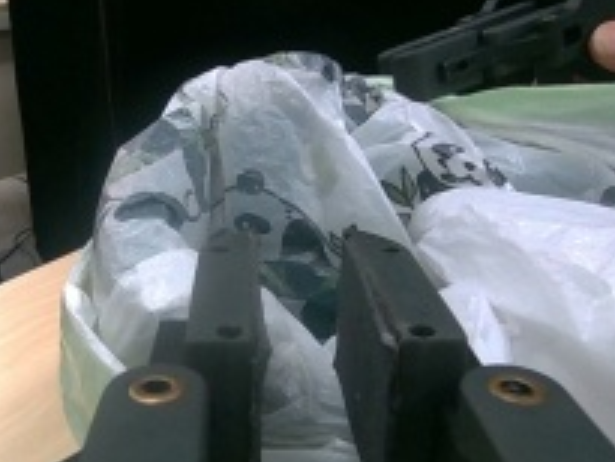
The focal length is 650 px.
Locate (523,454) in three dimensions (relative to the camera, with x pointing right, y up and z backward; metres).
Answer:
(0.020, -0.021, -0.062)

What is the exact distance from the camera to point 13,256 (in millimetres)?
1791

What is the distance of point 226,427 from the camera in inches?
3.06

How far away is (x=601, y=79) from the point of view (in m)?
0.291

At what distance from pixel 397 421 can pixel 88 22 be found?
1.600 m

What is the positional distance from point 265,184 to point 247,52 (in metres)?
1.396

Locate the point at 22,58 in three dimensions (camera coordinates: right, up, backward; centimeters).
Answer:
(-64.5, 39.1, -141.0)

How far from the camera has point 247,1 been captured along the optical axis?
4.799 feet

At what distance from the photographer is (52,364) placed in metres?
0.506

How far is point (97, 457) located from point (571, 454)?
1.73 inches

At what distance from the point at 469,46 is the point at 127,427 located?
0.262 metres

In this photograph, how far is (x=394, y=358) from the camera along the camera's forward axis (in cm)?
7.7

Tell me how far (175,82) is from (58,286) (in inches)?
43.37

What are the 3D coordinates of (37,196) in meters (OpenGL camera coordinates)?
(-0.684, 0.088, -1.578)

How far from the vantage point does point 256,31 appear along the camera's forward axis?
4.828ft

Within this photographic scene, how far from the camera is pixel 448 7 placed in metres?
1.242

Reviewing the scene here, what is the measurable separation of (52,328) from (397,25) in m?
0.981

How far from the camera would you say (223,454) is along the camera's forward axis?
0.258 feet
